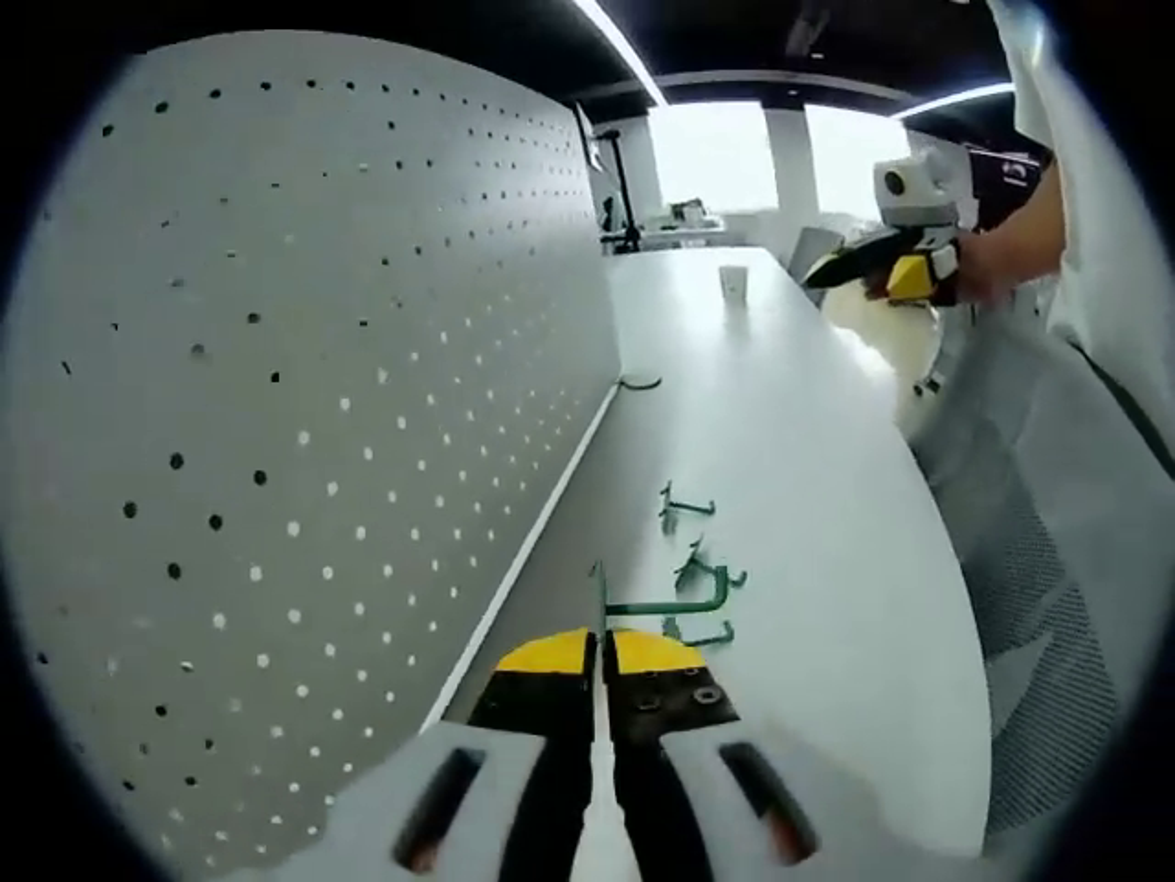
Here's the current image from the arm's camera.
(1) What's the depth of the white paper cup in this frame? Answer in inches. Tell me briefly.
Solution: Estimated at 30.1 inches.
